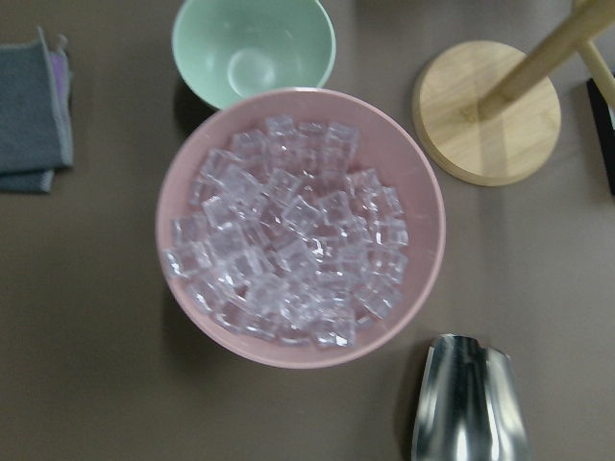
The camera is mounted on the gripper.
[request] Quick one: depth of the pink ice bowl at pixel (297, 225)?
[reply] Roughly 35.8 cm.
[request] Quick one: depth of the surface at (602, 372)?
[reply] Roughly 41.2 cm.
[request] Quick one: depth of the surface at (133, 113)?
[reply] Roughly 41.5 cm.
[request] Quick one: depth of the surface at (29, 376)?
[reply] Roughly 36.3 cm.
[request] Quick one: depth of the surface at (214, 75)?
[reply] Roughly 40.9 cm.
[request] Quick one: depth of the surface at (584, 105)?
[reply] Roughly 46.8 cm.
